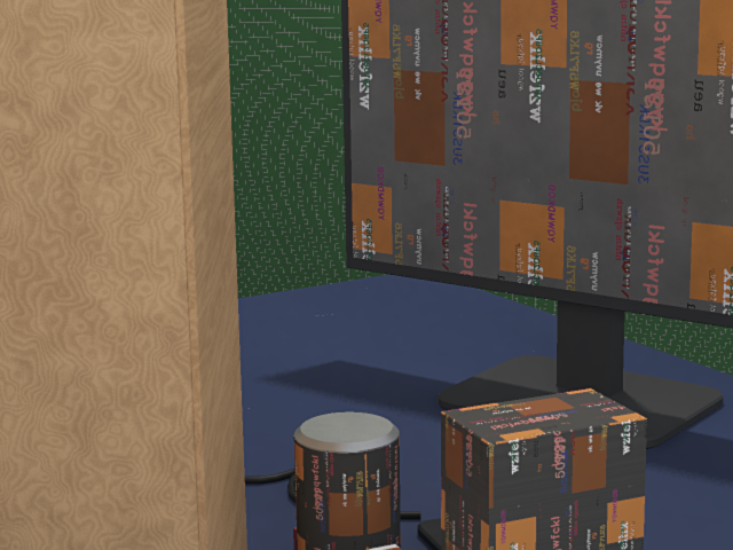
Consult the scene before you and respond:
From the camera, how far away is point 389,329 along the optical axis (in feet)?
5.28

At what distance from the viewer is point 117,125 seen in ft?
2.16

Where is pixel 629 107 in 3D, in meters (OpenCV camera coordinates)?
(0.222, -0.142, 1.261)

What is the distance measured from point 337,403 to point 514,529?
557mm

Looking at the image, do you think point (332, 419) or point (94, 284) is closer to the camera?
point (94, 284)

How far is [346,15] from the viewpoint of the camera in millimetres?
1421

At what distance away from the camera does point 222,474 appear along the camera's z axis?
2.659ft

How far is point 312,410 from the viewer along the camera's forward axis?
1347 mm

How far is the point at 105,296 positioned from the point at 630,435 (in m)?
0.32

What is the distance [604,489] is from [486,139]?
572mm

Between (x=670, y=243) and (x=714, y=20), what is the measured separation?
0.624 ft

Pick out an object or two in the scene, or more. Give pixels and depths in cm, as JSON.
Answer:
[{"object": "monitor", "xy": [608, 173], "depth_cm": 128.5}]

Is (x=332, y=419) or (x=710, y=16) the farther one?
(x=710, y=16)

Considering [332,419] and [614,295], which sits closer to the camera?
[332,419]

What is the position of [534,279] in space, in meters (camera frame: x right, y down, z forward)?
(0.152, 0.004, 1.352)

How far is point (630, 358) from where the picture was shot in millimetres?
1491

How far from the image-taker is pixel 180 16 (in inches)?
25.77

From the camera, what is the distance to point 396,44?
139.2cm
